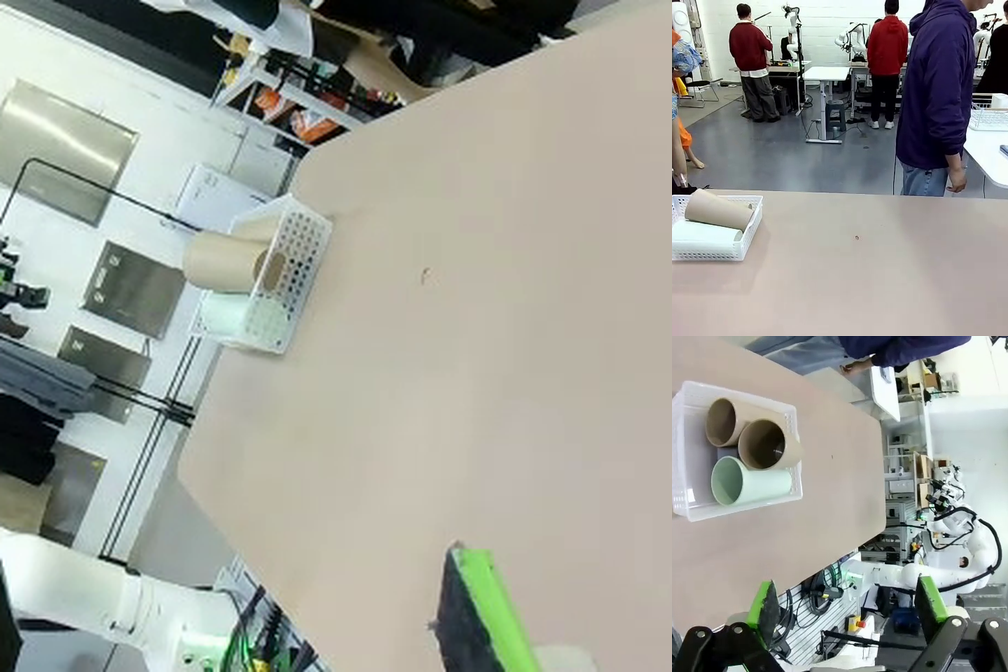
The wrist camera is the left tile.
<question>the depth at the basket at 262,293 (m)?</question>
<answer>around 1.036 metres</answer>
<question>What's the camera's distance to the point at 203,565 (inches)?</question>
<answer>around 132.2 inches</answer>
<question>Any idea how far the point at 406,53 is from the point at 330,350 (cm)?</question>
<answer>around 268.5 centimetres</answer>
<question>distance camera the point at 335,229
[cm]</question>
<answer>around 106.6 centimetres</answer>
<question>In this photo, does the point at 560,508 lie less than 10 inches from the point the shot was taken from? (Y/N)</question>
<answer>N</answer>
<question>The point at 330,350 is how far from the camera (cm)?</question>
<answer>around 91.4 centimetres</answer>
